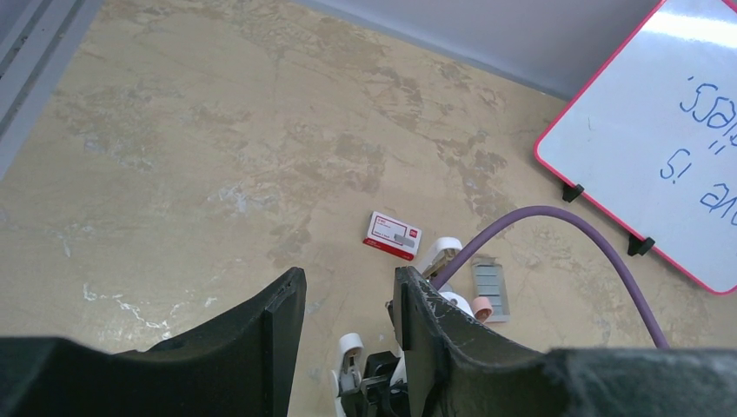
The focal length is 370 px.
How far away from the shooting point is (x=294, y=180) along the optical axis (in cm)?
46.7

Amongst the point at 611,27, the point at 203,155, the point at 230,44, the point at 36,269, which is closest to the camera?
the point at 36,269

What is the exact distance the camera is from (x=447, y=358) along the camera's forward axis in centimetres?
6.8

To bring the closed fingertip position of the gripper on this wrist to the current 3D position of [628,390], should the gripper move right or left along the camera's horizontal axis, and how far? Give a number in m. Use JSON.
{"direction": "right", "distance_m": 0.029}

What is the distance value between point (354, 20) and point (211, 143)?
0.323 m

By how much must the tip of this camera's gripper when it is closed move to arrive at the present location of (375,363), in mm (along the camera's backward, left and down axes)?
(-130, -9, 88)

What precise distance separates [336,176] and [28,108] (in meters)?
0.341

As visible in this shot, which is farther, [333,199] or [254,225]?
[333,199]

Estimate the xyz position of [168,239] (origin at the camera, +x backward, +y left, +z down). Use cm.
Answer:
(-39.4, 21.9, 2.9)

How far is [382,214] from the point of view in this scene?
49.1cm

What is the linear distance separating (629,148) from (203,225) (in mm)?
604

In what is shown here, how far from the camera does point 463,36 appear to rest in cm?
64.3

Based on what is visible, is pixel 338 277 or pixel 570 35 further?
pixel 570 35

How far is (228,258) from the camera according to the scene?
407 mm

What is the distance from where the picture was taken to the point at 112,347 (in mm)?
344

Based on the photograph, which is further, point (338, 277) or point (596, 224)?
point (596, 224)

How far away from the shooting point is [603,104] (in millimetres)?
545

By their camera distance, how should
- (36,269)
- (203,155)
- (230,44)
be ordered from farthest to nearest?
(230,44) → (203,155) → (36,269)

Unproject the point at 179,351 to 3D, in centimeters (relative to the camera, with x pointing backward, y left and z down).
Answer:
(-6.5, 3.4, 2.5)

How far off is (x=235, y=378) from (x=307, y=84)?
0.510 meters

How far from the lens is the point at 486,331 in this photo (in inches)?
3.36

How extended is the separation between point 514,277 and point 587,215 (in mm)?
204

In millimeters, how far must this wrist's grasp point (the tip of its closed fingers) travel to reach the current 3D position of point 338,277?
299

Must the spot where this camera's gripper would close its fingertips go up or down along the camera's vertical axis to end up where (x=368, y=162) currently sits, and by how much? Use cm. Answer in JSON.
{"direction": "up", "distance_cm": 9.3}

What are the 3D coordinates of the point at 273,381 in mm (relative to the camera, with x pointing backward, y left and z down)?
(-94, 26, 43)

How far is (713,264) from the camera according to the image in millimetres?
598

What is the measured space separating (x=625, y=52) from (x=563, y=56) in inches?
6.00
